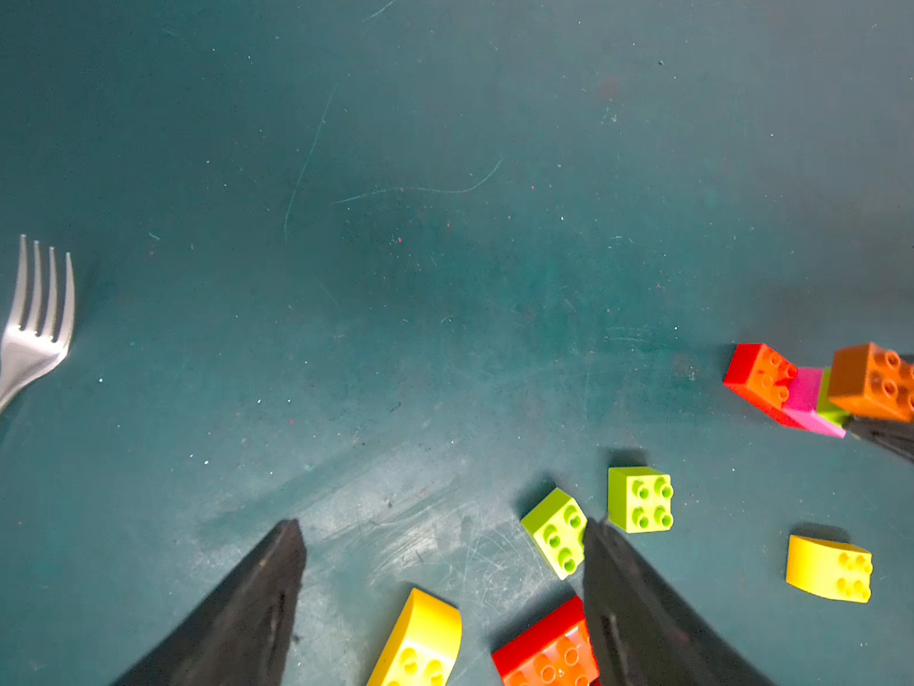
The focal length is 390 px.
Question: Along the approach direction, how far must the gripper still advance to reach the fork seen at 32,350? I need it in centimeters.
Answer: About 9.8 centimeters.

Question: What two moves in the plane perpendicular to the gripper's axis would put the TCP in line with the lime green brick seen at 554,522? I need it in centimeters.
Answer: 6.2 centimeters right / 10.8 centimeters down.

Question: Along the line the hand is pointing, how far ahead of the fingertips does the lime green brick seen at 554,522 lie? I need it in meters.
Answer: About 0.092 meters.

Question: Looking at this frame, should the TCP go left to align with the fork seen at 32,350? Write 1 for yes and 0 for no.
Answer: 1

